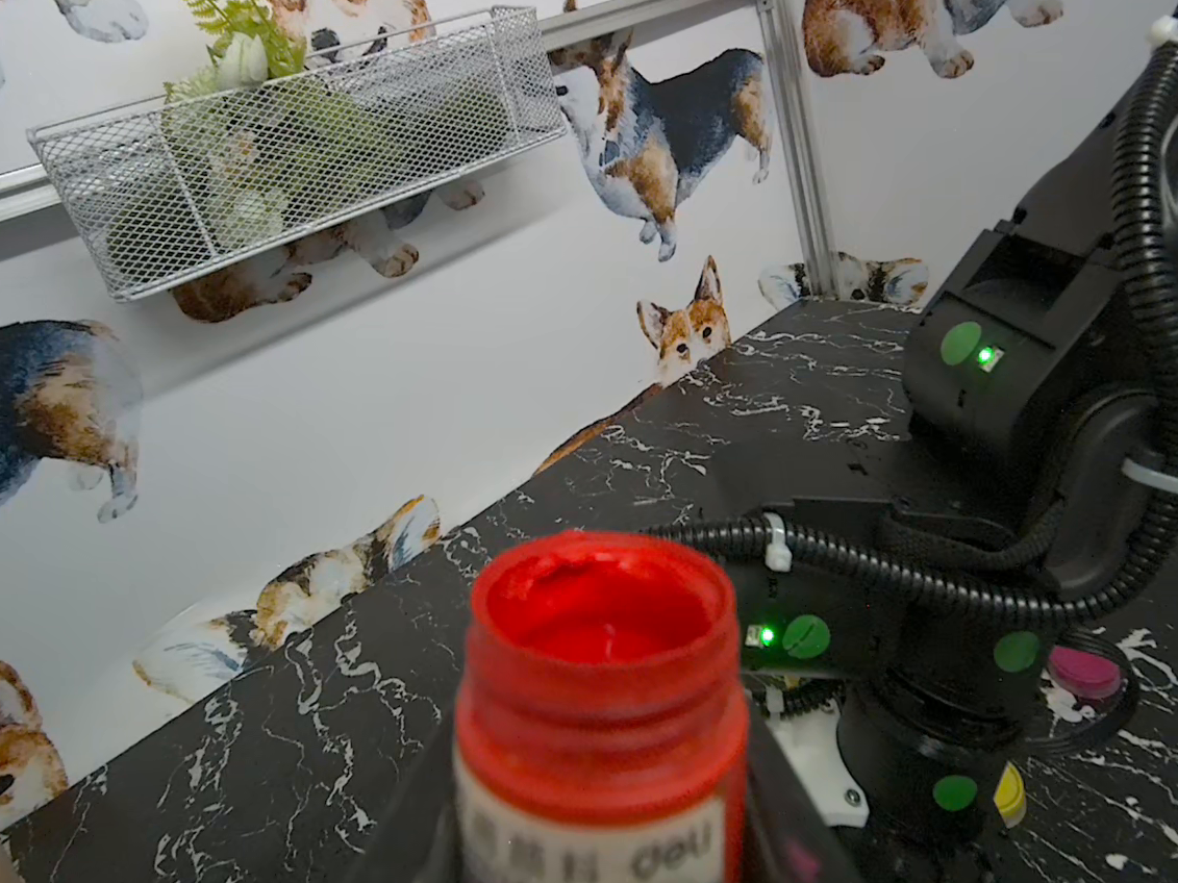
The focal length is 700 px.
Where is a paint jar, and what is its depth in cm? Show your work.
Pixel: (582, 880)
Edge pixels: (456, 754), (745, 754)
Size in the image = 745 - 456 = 289 px
True size ≈ 2.9 cm
Depth = focal length · true size / size in the image = 700 · 2.9 / 289 = 7.0 cm
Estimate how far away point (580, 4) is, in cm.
80.2
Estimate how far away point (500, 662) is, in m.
0.067
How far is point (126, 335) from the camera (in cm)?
59.4
